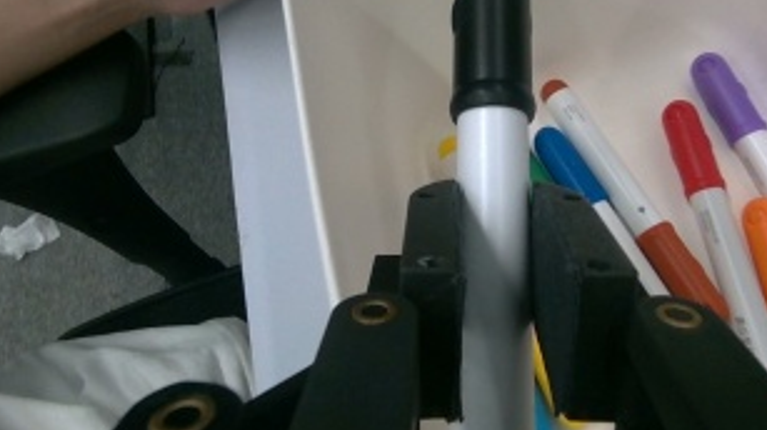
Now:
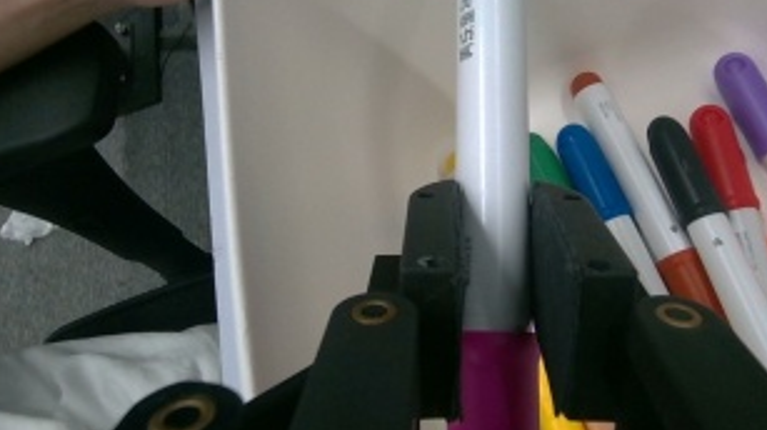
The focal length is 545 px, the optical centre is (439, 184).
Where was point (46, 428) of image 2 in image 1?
[76, 412]
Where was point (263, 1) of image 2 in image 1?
[313, 2]
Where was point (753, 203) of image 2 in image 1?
[720, 184]
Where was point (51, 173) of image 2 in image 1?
[73, 174]
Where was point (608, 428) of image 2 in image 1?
hidden
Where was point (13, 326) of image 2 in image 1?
[4, 340]
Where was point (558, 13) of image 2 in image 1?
[554, 18]
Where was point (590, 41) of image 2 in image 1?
[582, 43]
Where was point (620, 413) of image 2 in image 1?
on the gripper
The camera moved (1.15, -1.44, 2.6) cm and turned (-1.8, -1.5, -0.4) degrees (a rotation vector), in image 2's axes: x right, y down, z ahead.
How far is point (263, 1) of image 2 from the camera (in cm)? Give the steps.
Match in image 1: (313, 2)
Lens distortion: small
Without the rotation = (313, 2) rotated by (1.8, 1.5, 0.4) degrees = (328, -17)
Disparity in x = 328 - 263 = 65 px
Pixels from centre = 328 - 439 = -111 px
Depth = (focal length * move right - pixels from centre * move ahead) / disparity = (545 * 1.15 - (-111) * 2.6) / 65 = (626.75 - (-288.6)) / 65 = 915.35 / 65 = 14.1 cm
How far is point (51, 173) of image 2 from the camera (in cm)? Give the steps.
Match in image 1: (73, 174)
Lens distortion: small
Without the rotation = (73, 174) rotated by (1.8, 1.5, 0.4) degrees = (93, 155)
Disparity in x = 93 - 51 = 42 px
Pixels from centre = 93 - 439 = -346 px
Depth = (focal length * move right - pixels from centre * move ahead) / disparity = (545 * 1.15 - (-346) * 2.6) / 42 = (626.75 - (-899.6)) / 42 = 1526.35 / 42 = 36.3 cm
